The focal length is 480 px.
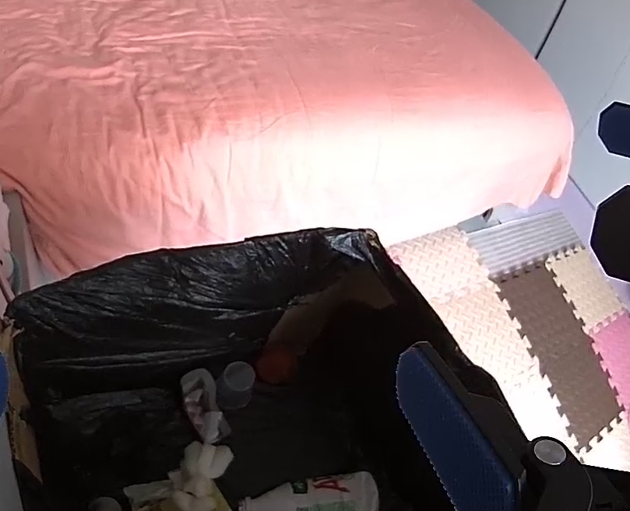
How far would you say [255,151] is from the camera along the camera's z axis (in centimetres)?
80.2

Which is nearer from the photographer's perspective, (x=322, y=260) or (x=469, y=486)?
(x=469, y=486)

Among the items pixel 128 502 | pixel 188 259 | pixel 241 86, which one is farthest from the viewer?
pixel 241 86

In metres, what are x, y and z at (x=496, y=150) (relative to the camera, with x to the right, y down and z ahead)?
(0.465, -0.250, 1.128)

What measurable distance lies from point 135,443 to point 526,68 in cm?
134.5

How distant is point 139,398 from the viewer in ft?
1.460

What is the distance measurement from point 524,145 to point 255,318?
1019 mm

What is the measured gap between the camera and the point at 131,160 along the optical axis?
0.698 meters

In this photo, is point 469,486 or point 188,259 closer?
point 469,486

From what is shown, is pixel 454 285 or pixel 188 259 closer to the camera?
pixel 188 259

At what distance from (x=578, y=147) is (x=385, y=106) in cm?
141.4

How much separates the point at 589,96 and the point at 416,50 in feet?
3.757

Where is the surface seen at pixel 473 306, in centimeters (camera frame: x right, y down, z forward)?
(44.8, 14.1, 128.5)

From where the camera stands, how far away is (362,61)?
1002 mm

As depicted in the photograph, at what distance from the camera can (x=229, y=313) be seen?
1.334 ft

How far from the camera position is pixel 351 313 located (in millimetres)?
470

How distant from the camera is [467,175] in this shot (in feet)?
3.763

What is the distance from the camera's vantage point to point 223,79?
83.6 centimetres

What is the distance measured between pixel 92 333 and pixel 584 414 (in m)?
1.366

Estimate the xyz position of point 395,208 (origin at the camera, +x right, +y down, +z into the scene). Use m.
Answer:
(0.192, -0.108, 1.113)

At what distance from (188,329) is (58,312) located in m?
0.118

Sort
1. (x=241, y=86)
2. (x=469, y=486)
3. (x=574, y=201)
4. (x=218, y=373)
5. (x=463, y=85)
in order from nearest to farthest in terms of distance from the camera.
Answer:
(x=469, y=486) → (x=218, y=373) → (x=241, y=86) → (x=463, y=85) → (x=574, y=201)

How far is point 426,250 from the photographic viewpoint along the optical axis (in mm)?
1356
